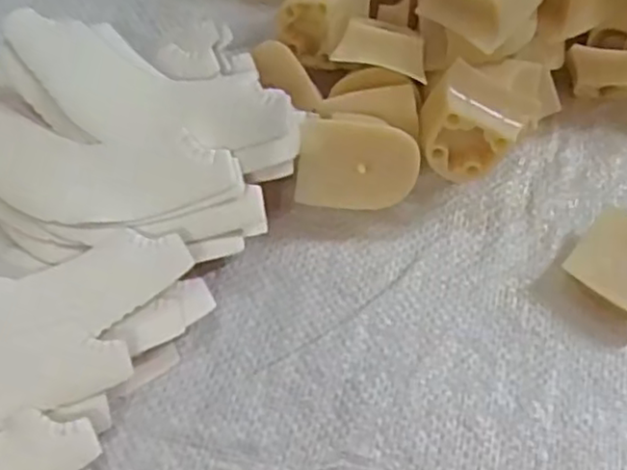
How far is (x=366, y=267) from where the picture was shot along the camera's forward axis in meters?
0.28

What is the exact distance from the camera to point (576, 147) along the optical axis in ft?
1.03

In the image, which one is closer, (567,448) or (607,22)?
(567,448)

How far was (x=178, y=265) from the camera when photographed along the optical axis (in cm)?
25.0

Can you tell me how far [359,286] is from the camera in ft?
0.92

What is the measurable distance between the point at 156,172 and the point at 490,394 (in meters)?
0.15

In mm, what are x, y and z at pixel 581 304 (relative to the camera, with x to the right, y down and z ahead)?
(112, 29, 279)

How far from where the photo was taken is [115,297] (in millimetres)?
249

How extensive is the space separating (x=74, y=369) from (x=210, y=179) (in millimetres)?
82

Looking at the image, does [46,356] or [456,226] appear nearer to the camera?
[46,356]

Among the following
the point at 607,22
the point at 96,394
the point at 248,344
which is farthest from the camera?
the point at 607,22

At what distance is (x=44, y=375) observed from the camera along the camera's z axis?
245 mm

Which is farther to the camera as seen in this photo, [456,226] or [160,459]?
[456,226]

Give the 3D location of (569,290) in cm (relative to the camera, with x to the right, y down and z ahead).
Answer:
(10.8, 2.3, 28.1)

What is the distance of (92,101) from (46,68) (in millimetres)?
22

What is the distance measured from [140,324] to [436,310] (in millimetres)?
116

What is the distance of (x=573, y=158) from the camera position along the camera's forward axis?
31.0cm

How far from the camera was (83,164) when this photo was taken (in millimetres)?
260

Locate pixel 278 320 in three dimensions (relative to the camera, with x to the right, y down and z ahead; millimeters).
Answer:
(-14, 34, 274)

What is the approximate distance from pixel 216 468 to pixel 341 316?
74mm

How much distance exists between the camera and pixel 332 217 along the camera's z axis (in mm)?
296

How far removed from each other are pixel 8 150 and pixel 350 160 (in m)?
0.13

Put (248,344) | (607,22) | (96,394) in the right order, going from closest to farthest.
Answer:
1. (96,394)
2. (248,344)
3. (607,22)
